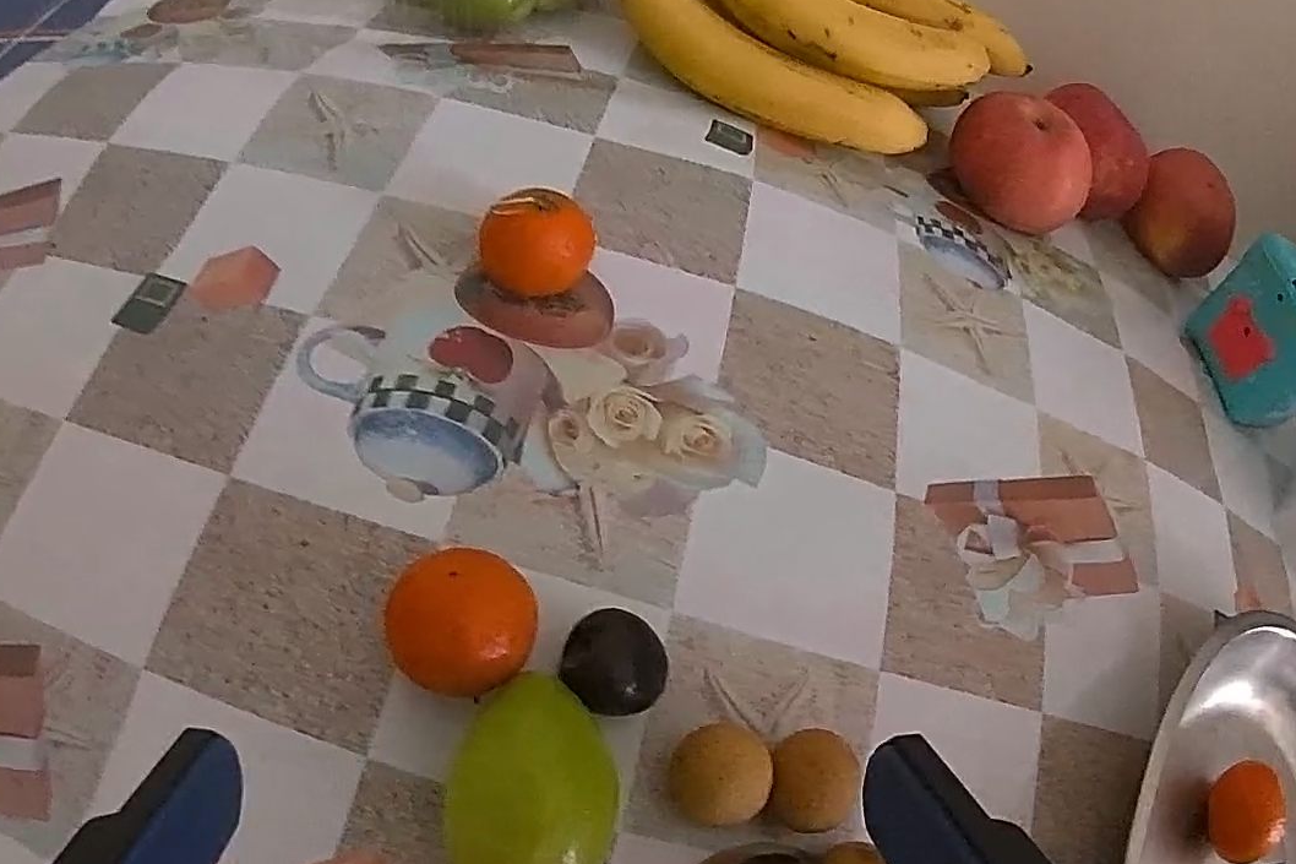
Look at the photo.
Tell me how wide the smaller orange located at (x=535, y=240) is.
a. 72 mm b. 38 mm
b.
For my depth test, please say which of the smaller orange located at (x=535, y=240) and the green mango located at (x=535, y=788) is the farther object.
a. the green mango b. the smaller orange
b.
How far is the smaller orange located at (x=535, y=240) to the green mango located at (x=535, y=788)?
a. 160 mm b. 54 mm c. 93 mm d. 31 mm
a.
